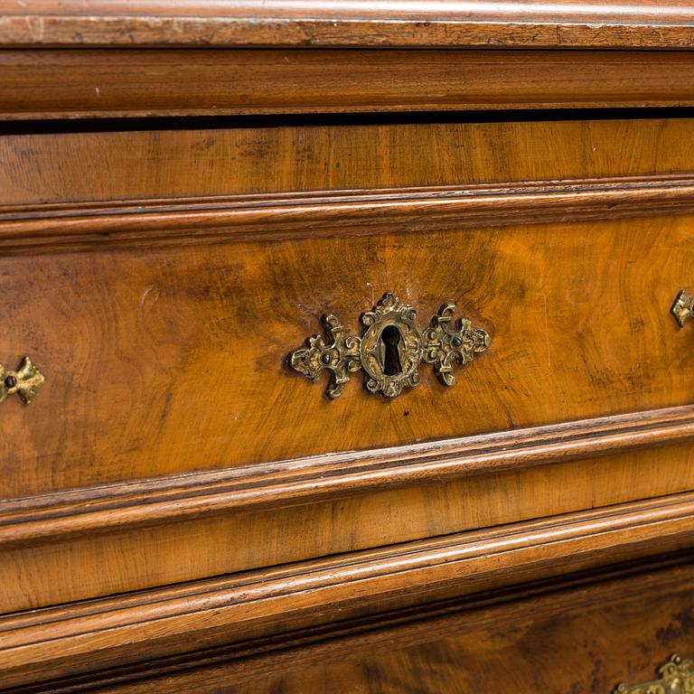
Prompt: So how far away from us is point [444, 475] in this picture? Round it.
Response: ~26 in

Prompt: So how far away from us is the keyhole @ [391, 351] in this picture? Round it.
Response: ~26 in

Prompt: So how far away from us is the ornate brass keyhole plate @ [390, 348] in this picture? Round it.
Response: ~26 in

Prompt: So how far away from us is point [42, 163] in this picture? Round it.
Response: ~23 in

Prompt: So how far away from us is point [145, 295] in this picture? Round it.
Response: ~24 in

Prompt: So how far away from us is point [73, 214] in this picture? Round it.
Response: ~23 in

